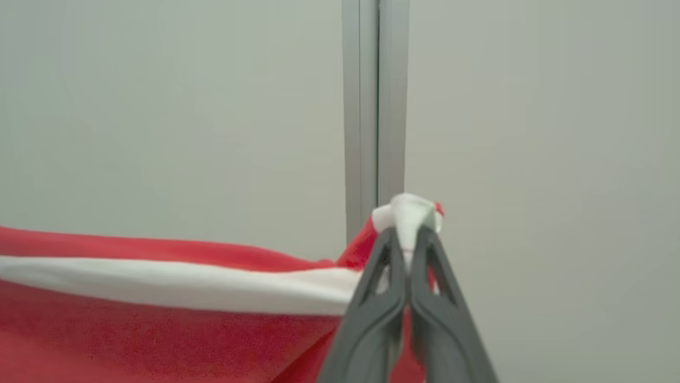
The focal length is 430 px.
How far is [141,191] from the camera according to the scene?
1.931 feet

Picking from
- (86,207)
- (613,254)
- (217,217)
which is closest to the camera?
(613,254)

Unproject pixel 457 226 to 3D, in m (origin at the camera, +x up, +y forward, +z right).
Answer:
(-0.038, 0.465, 0.132)

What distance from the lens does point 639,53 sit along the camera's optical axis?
14.46 inches

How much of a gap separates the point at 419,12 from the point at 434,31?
2.4 cm

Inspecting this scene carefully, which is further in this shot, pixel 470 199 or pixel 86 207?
pixel 86 207

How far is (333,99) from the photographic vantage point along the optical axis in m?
0.48

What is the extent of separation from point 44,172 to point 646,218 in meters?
0.75

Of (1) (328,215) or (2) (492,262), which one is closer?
(2) (492,262)

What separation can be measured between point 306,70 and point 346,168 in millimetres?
114

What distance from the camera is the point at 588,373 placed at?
448 mm

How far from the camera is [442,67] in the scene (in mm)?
435

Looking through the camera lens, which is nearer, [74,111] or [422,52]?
[422,52]

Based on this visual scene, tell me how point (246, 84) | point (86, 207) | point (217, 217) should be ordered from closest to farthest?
point (246, 84) < point (217, 217) < point (86, 207)

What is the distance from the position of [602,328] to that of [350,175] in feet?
1.12

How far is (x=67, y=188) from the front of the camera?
2.051 ft

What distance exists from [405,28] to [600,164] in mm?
246

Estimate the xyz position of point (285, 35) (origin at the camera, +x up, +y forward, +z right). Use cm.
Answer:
(16.8, 48.2, -5.6)

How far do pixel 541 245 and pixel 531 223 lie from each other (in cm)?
2.7

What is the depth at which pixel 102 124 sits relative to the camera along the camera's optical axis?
58.4 cm

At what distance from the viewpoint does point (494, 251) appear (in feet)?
1.50

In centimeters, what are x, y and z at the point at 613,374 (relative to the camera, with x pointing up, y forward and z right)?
(-21.5, 43.9, 31.8)

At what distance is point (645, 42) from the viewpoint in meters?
0.36
